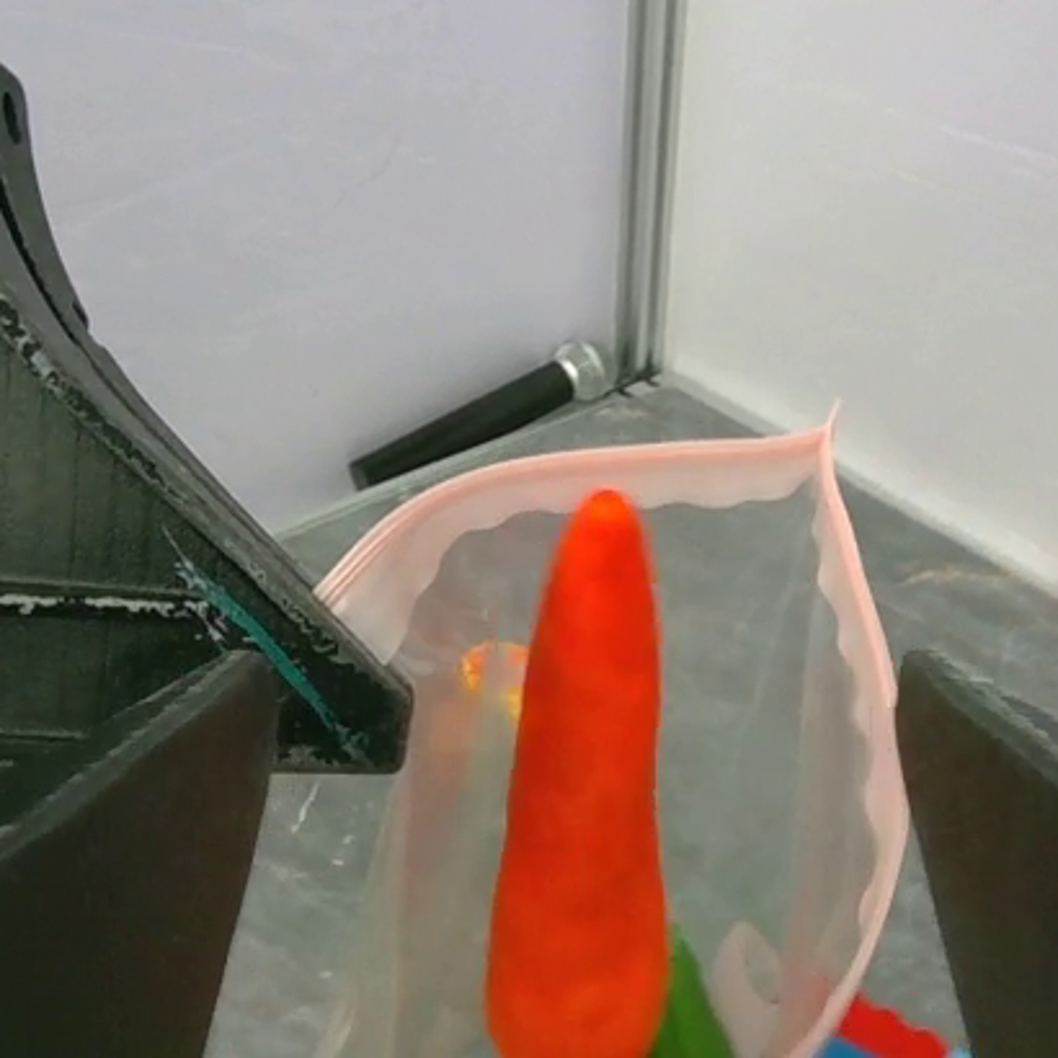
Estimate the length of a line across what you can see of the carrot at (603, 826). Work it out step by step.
Actual size ≈ 2.9 cm
Edges: (507, 818), (656, 831)
Size in pixels = √((656 − 507)² + (831 − 818)²) = 150 px
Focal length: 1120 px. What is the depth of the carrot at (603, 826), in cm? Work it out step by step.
Distance = focal length × actual size / size in pixels = 1120 × 2.9 / 150 = 21.7 cm
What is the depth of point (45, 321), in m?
0.147
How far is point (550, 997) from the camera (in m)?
0.225
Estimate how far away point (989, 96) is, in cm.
63.1
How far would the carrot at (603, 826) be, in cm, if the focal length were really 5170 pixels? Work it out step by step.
Distance = focal length × actual size / size in pixels = 5170 × 2.9 / 150 = 100.0 cm
